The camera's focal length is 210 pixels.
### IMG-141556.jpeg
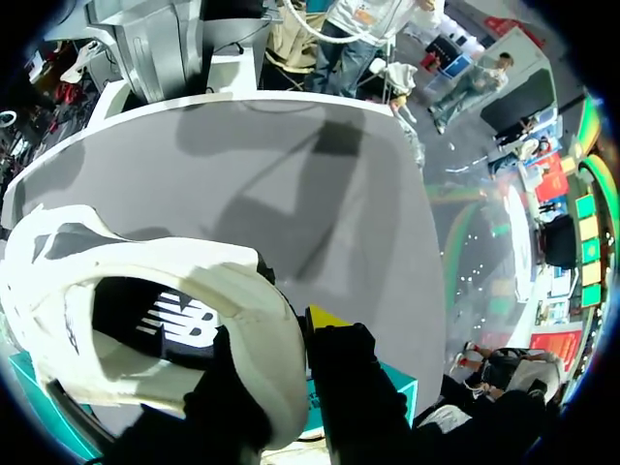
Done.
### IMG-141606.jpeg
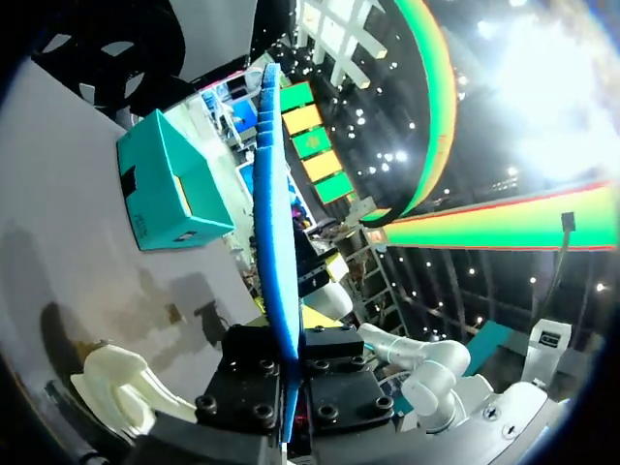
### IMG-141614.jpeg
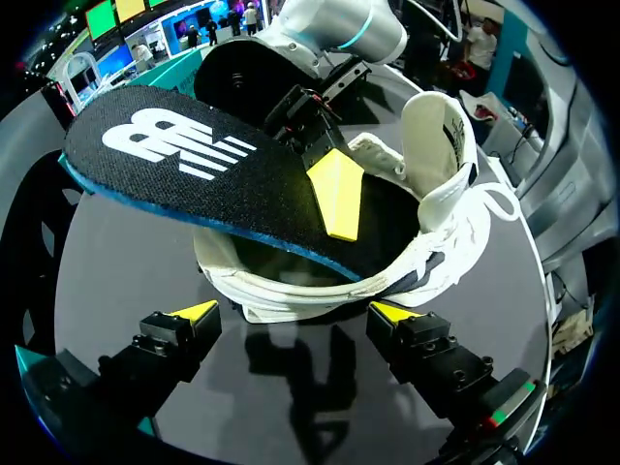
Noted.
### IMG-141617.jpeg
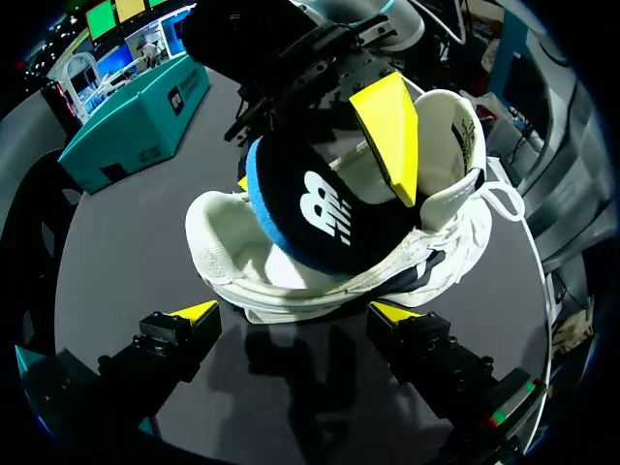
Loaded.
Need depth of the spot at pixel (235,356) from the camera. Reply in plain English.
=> It's roughly 16.0 centimetres from the lens.
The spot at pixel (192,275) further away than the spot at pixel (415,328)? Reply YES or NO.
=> YES.
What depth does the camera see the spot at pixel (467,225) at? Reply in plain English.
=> It's roughly 13.5 centimetres from the lens.
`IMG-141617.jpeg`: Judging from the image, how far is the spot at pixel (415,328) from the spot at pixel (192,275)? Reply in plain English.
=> Looks like 21.3 centimetres.
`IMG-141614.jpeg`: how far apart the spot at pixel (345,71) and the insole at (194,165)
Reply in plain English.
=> Around 11.4 centimetres.
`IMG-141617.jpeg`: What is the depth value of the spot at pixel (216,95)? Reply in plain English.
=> Estimated at 41.2 centimetres.
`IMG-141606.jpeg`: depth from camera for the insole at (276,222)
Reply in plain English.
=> I'd say 5.6 centimetres.
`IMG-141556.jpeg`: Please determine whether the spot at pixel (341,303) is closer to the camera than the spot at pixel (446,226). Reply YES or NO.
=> YES.
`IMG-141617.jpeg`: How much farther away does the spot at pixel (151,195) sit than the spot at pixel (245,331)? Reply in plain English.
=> I'd say 8.7 centimetres.
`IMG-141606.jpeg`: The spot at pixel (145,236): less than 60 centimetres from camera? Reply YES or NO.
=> YES.
